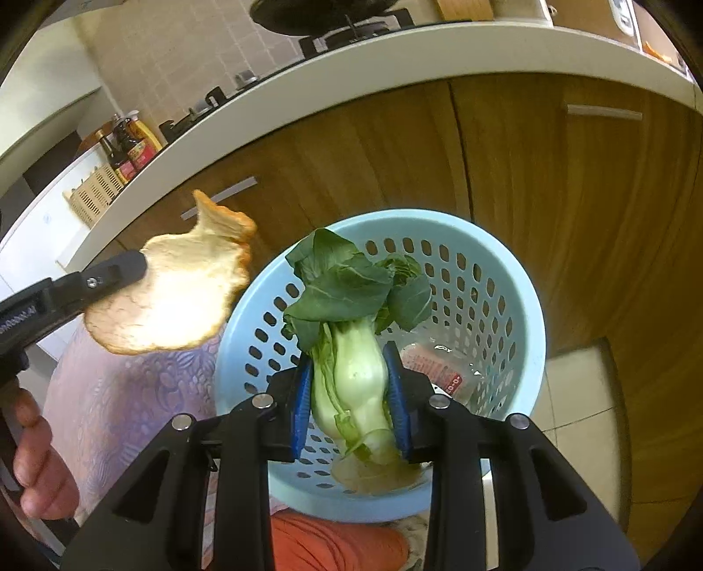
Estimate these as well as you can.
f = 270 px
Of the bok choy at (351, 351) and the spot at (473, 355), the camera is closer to the bok choy at (351, 351).
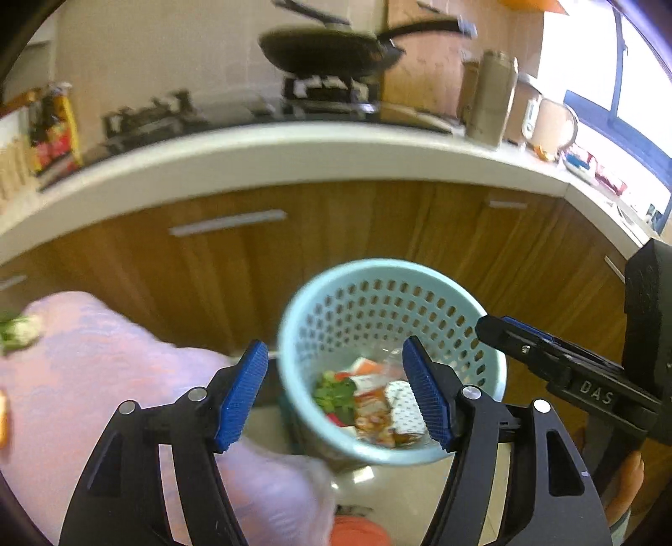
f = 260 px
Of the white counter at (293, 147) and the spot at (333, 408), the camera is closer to the white counter at (293, 147).
